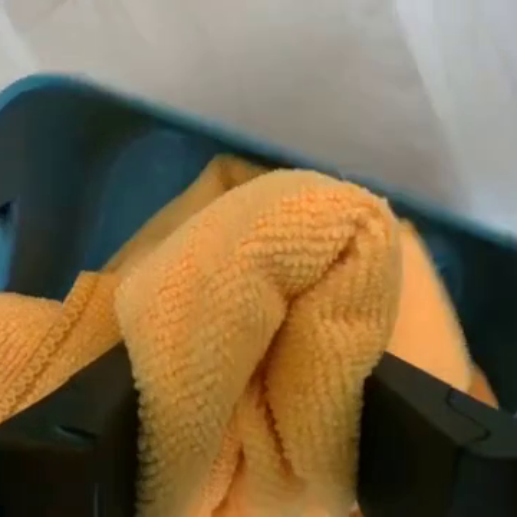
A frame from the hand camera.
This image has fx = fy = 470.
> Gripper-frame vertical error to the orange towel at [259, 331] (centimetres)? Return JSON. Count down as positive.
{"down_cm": -2}
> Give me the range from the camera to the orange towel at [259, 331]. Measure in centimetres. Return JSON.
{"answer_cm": 8}
